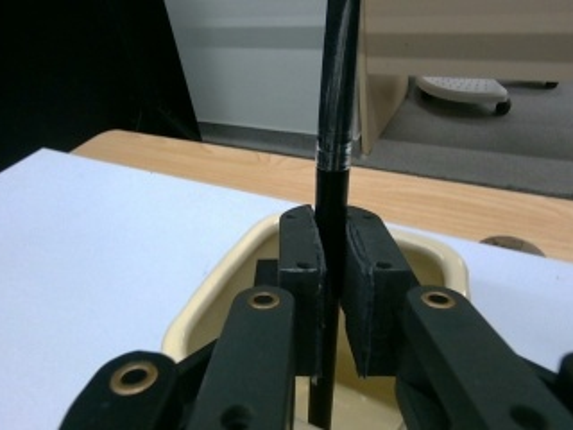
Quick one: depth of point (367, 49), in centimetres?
128.0 centimetres
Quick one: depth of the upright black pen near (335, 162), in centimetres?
9.0 centimetres
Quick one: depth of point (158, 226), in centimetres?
34.1 centimetres
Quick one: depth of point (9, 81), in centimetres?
102.2 centimetres
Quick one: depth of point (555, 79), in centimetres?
108.3 centimetres
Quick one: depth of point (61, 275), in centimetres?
31.0 centimetres
